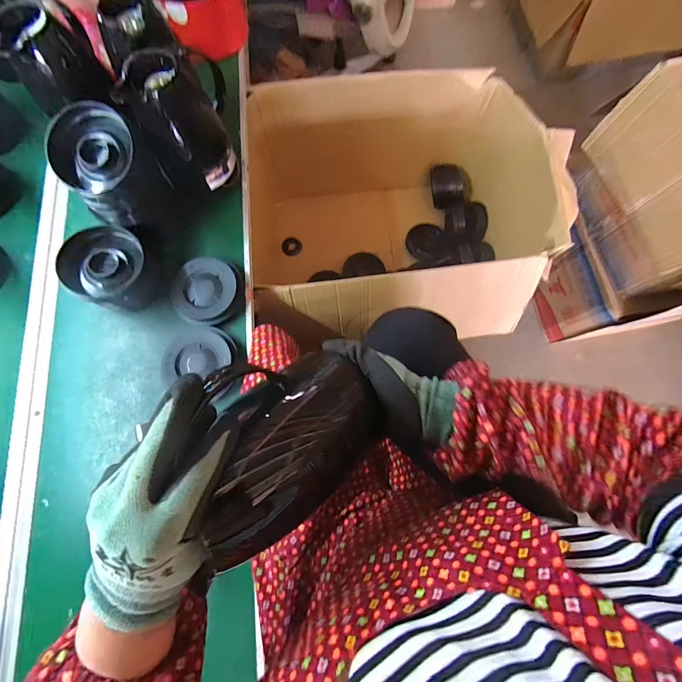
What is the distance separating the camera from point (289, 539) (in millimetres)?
384

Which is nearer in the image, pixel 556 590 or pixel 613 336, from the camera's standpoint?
pixel 556 590

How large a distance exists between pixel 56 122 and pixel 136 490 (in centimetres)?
54.1

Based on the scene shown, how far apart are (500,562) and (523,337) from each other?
136.6 cm

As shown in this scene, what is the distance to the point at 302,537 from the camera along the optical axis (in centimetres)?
38.2

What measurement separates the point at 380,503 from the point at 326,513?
7.4 centimetres

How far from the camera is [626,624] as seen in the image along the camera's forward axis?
0.177 m

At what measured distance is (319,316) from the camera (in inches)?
26.75

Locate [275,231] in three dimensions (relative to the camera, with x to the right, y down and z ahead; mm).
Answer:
(-199, -331, 1009)

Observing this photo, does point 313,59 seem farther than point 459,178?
Yes

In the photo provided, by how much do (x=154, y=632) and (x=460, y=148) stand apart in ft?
3.576

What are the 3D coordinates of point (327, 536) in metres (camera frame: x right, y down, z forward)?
(-0.016, 0.232, 0.397)

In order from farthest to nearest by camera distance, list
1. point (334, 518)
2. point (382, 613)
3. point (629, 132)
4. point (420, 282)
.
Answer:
point (629, 132) > point (420, 282) > point (334, 518) > point (382, 613)

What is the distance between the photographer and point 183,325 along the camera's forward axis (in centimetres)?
55.4

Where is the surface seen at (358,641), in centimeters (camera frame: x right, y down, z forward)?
(1.2, 20.2, 22.4)

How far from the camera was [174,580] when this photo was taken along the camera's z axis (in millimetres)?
217

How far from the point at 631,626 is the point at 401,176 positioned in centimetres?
106.8

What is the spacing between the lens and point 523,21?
5.032ft

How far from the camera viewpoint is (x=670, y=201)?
78.8 cm

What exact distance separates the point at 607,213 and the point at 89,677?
1314 mm

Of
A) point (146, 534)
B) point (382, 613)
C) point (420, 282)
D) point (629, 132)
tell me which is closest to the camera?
point (146, 534)

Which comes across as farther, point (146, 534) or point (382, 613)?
point (382, 613)

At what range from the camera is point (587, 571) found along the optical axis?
0.704ft
